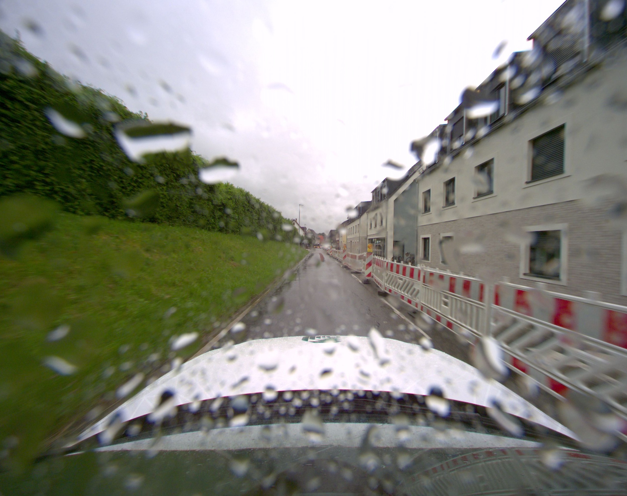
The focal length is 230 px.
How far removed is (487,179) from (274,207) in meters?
22.9

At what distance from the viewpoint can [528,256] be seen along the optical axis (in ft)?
24.5

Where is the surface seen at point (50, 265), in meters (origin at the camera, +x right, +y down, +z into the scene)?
(-3.88, 0.26, 3.41)

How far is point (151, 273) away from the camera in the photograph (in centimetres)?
494

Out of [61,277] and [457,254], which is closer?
[61,277]

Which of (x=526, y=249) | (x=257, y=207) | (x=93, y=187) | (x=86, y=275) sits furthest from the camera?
(x=257, y=207)

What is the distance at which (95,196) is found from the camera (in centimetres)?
648

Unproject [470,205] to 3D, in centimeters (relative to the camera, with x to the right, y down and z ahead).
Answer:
(665, -178, 1021)

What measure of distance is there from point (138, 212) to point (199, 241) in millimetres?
2073

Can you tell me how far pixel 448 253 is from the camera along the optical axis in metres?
12.4

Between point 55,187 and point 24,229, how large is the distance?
260 centimetres

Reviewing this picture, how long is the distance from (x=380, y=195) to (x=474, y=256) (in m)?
17.8

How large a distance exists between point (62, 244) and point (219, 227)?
36.8ft

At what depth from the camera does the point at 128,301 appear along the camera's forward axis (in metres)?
3.74

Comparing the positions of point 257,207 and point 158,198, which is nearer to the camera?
point 158,198

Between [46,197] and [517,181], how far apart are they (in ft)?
42.8

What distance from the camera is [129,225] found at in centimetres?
652

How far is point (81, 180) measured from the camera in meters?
5.93

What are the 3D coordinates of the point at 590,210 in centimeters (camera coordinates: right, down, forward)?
(663, -86, 571)

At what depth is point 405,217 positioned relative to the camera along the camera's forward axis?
2272 cm

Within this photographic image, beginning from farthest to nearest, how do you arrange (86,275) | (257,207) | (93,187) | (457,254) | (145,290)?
(257,207) > (457,254) > (93,187) > (145,290) > (86,275)

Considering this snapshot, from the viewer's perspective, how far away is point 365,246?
121 ft

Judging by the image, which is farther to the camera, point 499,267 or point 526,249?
point 499,267
